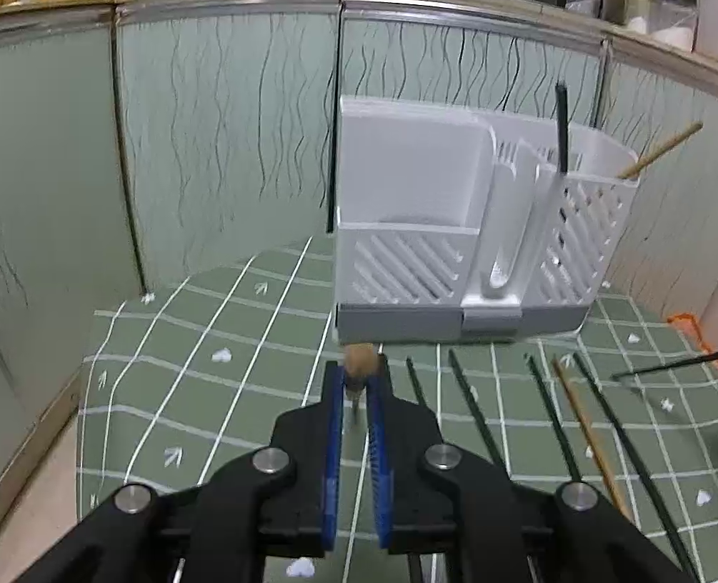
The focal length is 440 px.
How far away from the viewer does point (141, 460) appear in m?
0.247

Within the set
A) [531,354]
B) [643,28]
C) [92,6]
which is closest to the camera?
[531,354]

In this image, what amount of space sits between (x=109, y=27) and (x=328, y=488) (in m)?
0.912

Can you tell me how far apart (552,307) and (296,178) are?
555 millimetres

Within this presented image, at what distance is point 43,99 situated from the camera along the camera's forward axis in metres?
0.536

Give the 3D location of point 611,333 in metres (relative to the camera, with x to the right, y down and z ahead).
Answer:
(0.265, 0.046, 0.405)

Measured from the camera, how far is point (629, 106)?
602mm

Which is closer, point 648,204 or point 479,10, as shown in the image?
point 479,10

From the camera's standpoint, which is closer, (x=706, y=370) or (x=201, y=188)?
(x=706, y=370)

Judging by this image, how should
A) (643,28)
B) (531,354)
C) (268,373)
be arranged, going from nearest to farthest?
(268,373), (531,354), (643,28)

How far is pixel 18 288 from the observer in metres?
0.566

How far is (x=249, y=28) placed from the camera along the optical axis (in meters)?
0.637

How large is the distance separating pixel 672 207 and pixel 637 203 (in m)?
0.086

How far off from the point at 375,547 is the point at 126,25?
89.9 cm

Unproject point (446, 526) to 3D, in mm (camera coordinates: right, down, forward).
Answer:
(15, 40, 67)

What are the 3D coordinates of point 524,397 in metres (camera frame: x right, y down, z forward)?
(0.131, 0.085, 0.325)

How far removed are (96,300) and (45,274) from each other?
17.9 cm

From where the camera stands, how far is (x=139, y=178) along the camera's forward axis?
2.699ft

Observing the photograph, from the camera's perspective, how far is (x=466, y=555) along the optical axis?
0.056 meters

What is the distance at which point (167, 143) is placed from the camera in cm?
77.2

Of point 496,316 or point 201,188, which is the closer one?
point 496,316

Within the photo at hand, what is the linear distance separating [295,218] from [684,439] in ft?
2.390

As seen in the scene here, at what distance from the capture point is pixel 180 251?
91.3cm
